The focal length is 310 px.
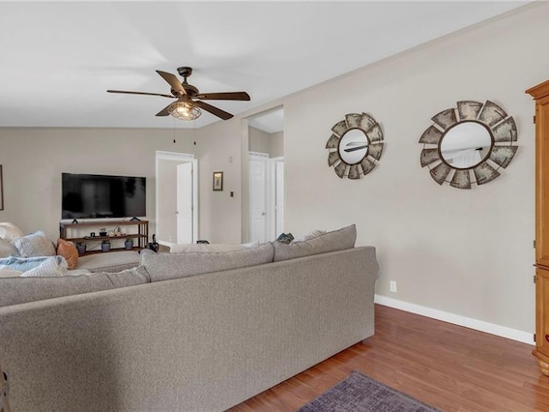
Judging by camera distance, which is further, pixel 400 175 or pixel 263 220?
pixel 263 220

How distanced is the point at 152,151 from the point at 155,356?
5.44m

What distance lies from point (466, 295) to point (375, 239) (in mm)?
981

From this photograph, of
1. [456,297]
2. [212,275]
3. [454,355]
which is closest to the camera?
[212,275]

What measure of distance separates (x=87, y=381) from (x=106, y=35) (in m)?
2.53

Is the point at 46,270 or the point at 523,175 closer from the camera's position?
the point at 46,270

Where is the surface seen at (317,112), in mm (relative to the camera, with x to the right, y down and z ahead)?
(556, -1199, 3935)

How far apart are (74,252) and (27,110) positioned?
2.37m

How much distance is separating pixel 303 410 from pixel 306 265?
0.77m

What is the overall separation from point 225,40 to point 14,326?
253cm

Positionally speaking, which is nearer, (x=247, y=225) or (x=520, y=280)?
(x=520, y=280)

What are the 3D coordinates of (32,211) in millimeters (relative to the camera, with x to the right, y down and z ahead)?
(-3985, 87, 5155)

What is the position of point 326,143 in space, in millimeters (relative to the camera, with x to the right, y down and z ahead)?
(652, -782, 3839)

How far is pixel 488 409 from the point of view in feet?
5.25

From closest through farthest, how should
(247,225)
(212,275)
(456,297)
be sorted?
(212,275), (456,297), (247,225)

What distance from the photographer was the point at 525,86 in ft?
7.72

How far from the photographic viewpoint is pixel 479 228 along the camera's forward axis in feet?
8.51

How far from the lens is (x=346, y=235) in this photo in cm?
237

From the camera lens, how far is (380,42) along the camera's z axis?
112 inches

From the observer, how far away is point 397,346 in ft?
7.58

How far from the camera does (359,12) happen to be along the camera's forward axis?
2374mm

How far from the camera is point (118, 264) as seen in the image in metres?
3.21

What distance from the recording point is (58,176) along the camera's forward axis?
5328mm
